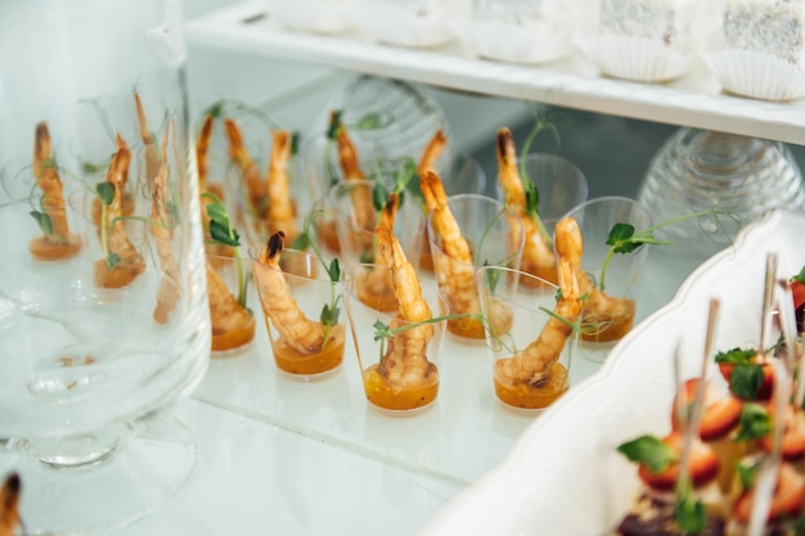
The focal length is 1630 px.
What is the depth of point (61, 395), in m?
0.59
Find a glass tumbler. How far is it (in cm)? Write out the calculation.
Pixel: (608, 268)
Opposite edges: (596, 357), (610, 196)
Size in pixels = sqrt((610 - 596)**2 + (357 - 196)**2) = 162 px
True size ~ 6.9 cm
Distance from the camera = focal length * true size / size in pixels = 1630 * 6.9 / 162 = 69.4 cm
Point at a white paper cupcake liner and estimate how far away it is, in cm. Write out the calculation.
Pixel: (515, 40)
Opposite edges: (455, 34), (571, 44)
Size in pixels = sqrt((571 - 455)**2 + (44 - 34)**2) = 116 px
True size ~ 5.5 cm
Distance from the camera = focal length * true size / size in pixels = 1630 * 5.5 / 116 = 77.3 cm
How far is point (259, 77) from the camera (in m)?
0.99
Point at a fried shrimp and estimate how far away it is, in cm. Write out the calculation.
Pixel: (408, 343)
Opposite edges: (387, 228), (405, 409)
Size in pixels = sqrt((405 - 387)**2 + (409 - 228)**2) = 182 px
True size ~ 7.3 cm
Distance from the camera = focal length * true size / size in pixels = 1630 * 7.3 / 182 = 65.4 cm
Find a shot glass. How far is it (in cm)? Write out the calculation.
Pixel: (394, 342)
Opposite edges: (365, 264), (418, 410)
Size in pixels = sqrt((418 - 365)**2 + (410 - 264)**2) = 155 px
True size ~ 6.3 cm
Distance from the camera = focal length * true size / size in pixels = 1630 * 6.3 / 155 = 66.3 cm
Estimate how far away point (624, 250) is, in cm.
68.0
